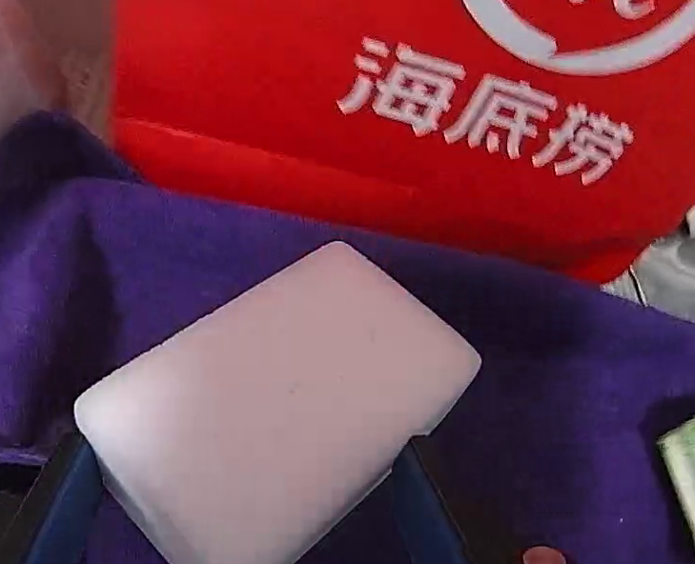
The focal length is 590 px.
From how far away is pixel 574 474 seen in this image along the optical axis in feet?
0.720

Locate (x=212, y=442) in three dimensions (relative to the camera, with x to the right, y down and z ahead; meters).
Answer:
(-0.023, 0.028, 0.099)

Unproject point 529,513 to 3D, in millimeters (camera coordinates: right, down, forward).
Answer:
(72, 86, 203)

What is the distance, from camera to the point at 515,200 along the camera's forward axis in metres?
0.199

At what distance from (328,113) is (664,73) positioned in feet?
0.345

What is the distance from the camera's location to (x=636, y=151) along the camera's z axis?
181 mm

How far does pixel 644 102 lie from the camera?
16.2 centimetres

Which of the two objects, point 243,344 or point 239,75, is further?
point 239,75

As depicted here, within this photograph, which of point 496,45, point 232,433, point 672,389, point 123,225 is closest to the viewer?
point 232,433

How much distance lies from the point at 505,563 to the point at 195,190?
0.506 feet

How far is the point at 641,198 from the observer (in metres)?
0.201

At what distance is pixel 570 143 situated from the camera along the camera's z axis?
177mm

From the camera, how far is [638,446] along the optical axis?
0.238 metres

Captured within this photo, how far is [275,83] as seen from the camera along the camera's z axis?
0.518 feet

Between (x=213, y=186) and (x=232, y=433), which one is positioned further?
(x=213, y=186)

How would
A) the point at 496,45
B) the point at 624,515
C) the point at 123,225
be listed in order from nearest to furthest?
the point at 496,45
the point at 123,225
the point at 624,515

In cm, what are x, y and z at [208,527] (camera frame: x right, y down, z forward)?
(-2.3, 4.2, 9.1)

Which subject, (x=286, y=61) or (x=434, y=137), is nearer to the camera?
(x=286, y=61)

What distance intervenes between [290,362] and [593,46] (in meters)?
0.119

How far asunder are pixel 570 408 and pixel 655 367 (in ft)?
0.187

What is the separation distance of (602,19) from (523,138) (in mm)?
48

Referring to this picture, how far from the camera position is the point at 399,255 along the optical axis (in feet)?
0.661

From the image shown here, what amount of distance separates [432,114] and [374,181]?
0.033m
